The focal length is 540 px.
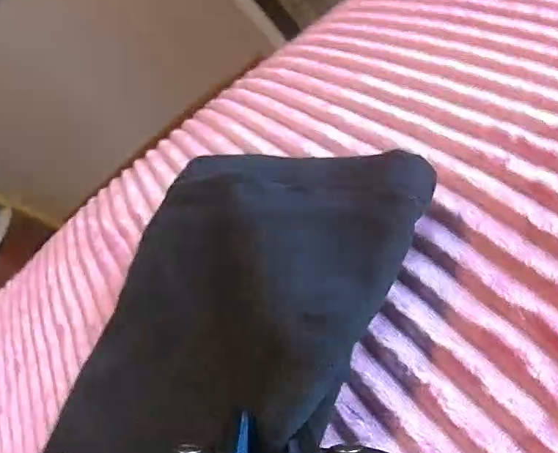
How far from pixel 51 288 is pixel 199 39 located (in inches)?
60.02

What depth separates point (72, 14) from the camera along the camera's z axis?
1585mm

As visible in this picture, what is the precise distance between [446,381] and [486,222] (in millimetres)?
64

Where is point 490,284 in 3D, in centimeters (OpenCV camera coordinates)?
(7.1, 1.8, 17.1)

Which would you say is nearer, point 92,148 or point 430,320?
point 430,320

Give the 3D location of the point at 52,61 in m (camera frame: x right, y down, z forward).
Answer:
(-0.744, -0.569, 1.647)

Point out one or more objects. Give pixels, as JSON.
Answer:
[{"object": "black pants", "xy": [263, 277]}]

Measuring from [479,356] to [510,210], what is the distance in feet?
0.193

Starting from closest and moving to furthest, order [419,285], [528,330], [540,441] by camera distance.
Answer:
[540,441]
[528,330]
[419,285]

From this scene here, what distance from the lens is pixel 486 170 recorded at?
20.5 cm

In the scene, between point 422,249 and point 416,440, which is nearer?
point 416,440

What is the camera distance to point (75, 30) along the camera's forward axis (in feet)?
5.297

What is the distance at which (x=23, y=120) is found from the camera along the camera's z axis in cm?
172.4

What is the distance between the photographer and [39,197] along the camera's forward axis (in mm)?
1880

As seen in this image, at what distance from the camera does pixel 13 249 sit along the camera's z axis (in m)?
1.752

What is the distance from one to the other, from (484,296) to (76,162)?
1.871 metres

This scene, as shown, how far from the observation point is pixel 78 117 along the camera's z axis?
176.8 centimetres

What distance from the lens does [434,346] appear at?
168 millimetres
